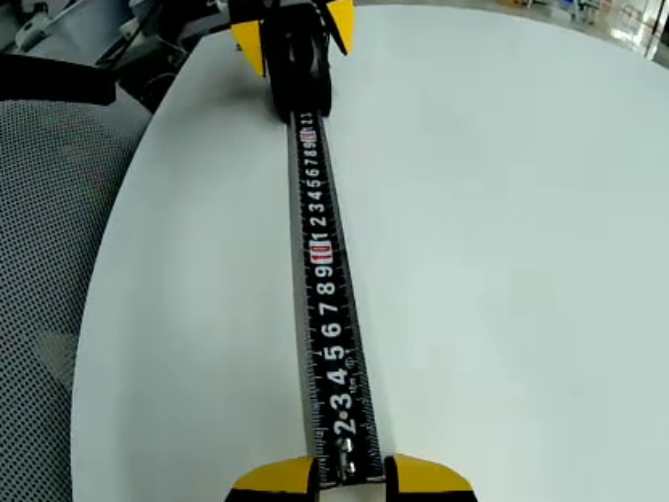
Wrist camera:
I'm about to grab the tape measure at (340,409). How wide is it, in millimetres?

25 mm

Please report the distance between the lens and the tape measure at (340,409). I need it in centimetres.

11.8 cm

